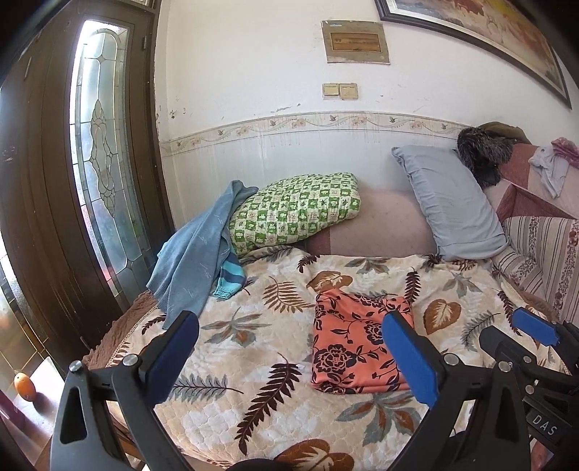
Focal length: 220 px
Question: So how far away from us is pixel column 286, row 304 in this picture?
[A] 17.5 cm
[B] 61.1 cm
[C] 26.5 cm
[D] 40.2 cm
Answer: [B] 61.1 cm

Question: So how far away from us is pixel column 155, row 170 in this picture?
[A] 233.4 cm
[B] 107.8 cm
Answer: [B] 107.8 cm

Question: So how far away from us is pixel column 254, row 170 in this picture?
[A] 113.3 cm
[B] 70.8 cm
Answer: [A] 113.3 cm

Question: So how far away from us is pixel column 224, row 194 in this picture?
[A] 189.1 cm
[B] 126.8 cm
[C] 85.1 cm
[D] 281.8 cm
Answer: [C] 85.1 cm

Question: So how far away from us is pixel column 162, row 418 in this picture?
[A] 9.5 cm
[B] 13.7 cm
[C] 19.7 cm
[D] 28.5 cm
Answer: [D] 28.5 cm

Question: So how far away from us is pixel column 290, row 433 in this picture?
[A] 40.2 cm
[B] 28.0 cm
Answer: [B] 28.0 cm

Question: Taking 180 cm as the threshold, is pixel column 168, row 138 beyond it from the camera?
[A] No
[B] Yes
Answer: [A] No

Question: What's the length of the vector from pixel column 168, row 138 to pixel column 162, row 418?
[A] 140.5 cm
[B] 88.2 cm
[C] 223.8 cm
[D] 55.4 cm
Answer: [A] 140.5 cm

